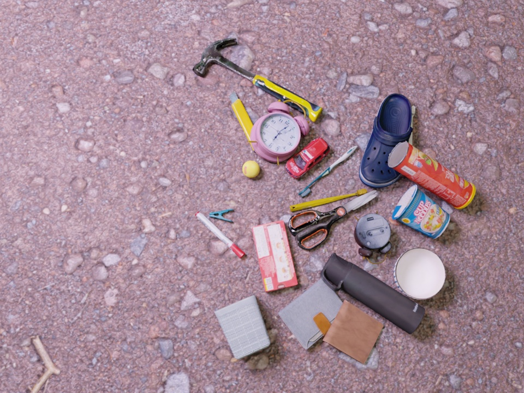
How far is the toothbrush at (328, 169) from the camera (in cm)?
120.7
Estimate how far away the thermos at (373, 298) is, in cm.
112.0
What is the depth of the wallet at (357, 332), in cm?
111.4
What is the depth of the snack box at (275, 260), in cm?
114.1
